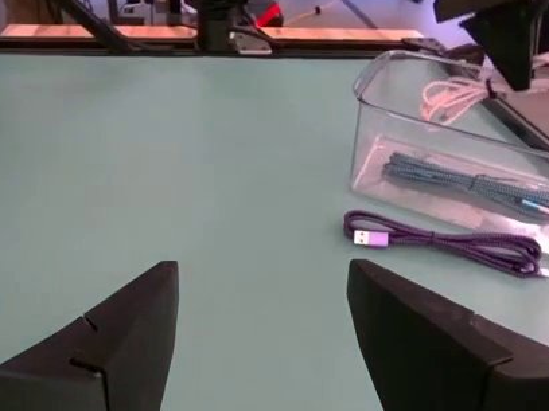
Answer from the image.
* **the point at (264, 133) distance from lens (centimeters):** 50.8
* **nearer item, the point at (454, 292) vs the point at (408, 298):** point at (408, 298)
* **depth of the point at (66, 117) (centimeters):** 49.6
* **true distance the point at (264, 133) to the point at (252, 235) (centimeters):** 16.9
